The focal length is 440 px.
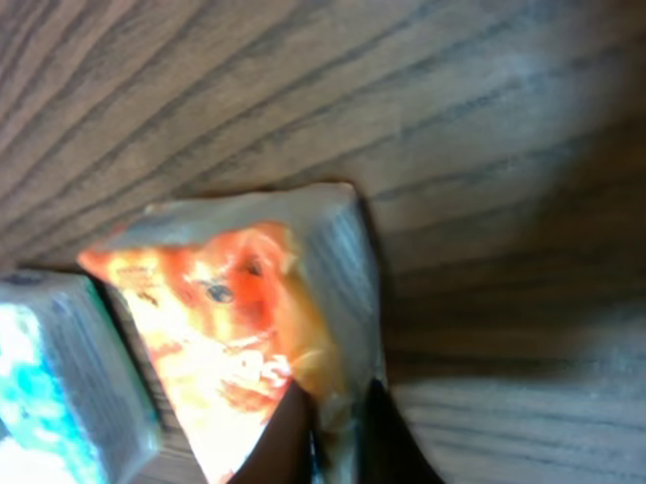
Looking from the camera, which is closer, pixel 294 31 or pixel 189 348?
pixel 294 31

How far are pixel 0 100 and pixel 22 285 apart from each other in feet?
0.185

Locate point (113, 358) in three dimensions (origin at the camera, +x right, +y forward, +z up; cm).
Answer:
(-6.9, 14.8, -3.8)

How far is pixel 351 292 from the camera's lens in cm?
7.9

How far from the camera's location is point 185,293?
0.087 meters

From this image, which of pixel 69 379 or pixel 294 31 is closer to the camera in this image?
pixel 294 31

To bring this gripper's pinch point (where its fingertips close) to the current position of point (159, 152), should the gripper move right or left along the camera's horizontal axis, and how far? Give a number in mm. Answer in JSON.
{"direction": "left", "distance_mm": 44}

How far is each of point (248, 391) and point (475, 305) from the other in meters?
0.050

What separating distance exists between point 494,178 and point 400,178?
16 millimetres

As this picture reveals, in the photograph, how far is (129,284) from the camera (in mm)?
96

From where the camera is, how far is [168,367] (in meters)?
0.104

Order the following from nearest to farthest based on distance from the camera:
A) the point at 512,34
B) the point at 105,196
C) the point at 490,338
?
the point at 512,34, the point at 490,338, the point at 105,196

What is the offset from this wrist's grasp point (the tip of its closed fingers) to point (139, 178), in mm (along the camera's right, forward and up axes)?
(-52, 19, 51)

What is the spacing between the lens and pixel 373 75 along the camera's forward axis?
0.238ft

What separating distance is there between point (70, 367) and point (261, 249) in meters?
0.099

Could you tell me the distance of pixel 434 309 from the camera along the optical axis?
0.086 meters

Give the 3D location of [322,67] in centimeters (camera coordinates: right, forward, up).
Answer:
(0.0, 7.6, 3.0)

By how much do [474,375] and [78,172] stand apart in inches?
4.56

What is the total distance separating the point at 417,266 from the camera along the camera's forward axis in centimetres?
8.4

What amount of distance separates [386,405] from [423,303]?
2.2cm

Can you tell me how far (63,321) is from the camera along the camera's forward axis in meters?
0.135

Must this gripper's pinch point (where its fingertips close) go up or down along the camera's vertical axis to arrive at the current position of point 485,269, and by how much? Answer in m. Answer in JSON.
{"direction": "up", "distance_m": 0.029}

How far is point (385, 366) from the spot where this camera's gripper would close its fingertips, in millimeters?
11

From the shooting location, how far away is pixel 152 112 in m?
0.101

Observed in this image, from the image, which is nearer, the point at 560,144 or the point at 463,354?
the point at 560,144

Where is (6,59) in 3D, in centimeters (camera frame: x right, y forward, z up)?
(-8.3, 11.9, 4.8)

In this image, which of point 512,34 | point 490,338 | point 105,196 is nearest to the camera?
point 512,34
